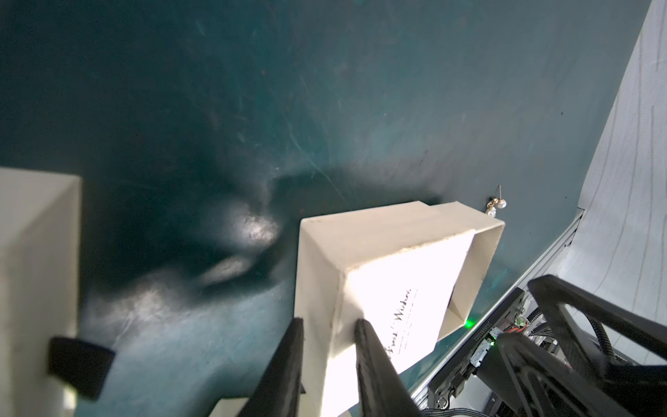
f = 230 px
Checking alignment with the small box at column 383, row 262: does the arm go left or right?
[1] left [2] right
[2]
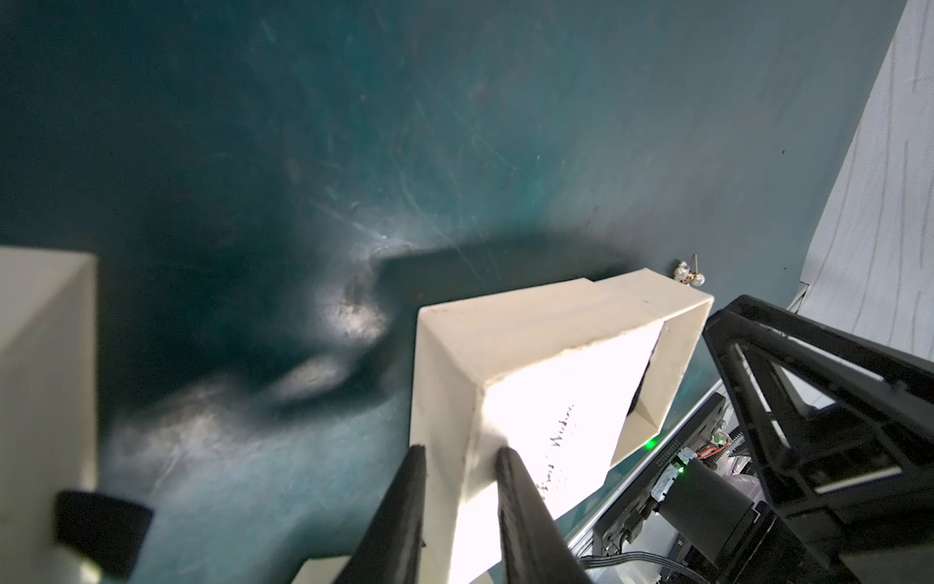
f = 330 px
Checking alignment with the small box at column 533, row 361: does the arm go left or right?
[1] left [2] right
[2]
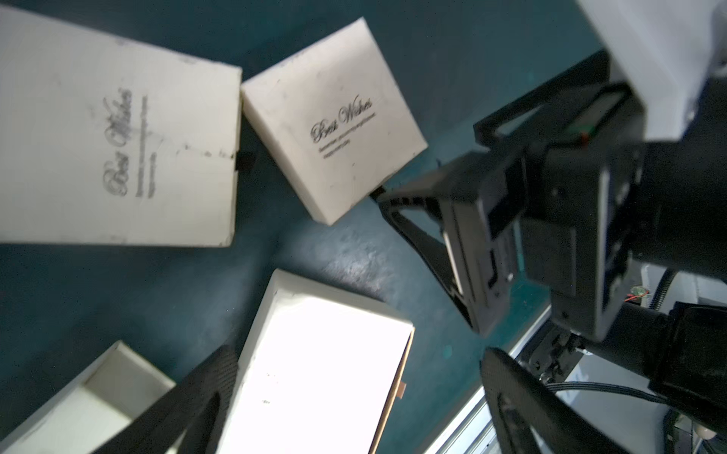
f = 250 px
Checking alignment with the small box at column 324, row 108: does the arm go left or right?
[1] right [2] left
[2]
